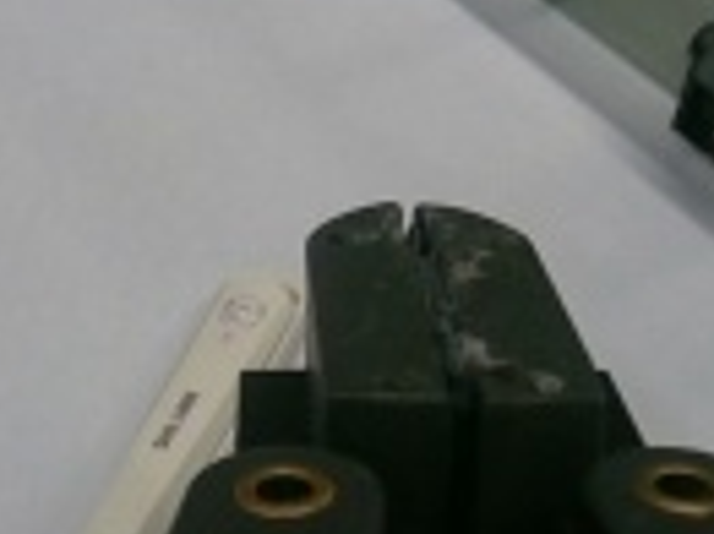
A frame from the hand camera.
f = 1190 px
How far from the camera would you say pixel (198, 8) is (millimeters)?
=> 254 millimeters
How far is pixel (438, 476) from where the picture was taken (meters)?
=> 0.081 meters
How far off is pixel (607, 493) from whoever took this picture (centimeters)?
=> 7.5 centimeters
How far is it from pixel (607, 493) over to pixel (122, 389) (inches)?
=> 5.2 inches
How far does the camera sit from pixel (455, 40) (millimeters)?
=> 245 millimeters
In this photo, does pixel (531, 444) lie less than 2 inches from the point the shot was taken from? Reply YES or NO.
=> NO
